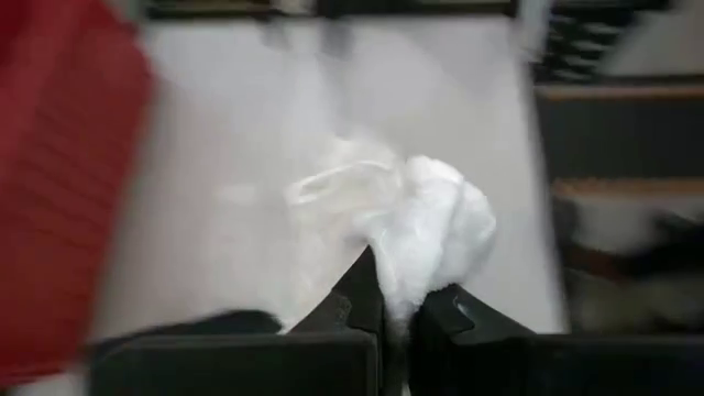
Q: Which is nearer to us in this shot, the spot at pixel <252, 64> or the spot at pixel <227, 275>?
A: The spot at pixel <227, 275>.
Q: I wonder if the spot at pixel <527, 208> is further away from the camera than the spot at pixel <23, 73>.
A: Yes.
Q: How far is the spot at pixel <484, 89> from me, looking through this camera?
A: ~61.8 centimetres.
Q: Please verify whether the lens is less than 20 centimetres from the spot at pixel <37, 114>.
A: No.
